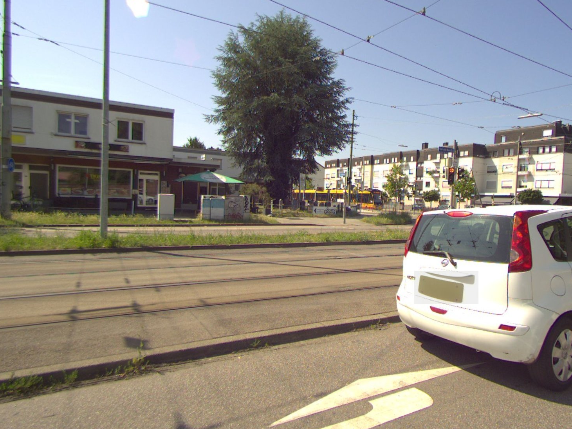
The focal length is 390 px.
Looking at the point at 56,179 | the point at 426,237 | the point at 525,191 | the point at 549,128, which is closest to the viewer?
the point at 426,237

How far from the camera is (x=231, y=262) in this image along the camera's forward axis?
8.64 meters

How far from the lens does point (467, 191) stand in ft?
198

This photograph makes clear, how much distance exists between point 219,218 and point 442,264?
1950 centimetres

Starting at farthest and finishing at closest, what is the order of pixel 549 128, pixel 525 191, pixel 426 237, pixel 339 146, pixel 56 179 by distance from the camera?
1. pixel 549 128
2. pixel 525 191
3. pixel 339 146
4. pixel 56 179
5. pixel 426 237

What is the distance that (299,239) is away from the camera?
12273 mm

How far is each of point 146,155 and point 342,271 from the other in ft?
71.9

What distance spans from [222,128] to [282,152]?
6756mm

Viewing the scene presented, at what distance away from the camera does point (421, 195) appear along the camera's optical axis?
75.1 metres

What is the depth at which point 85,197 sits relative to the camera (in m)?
26.7

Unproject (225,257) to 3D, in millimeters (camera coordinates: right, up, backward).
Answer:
(-1424, -981, -9251)

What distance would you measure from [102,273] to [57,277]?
68 cm

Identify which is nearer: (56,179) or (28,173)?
(28,173)

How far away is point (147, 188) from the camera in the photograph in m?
33.2

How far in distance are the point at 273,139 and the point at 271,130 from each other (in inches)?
135

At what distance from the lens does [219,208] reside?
75.1 ft

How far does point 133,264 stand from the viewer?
812cm

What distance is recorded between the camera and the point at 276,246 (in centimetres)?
1139

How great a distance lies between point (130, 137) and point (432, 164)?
6558 cm

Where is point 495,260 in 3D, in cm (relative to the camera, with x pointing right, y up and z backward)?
(178, -37, -318)

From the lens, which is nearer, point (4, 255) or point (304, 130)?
point (4, 255)

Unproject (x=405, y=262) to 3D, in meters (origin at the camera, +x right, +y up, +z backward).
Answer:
(1.28, -0.49, -4.06)

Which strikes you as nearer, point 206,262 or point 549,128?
point 206,262
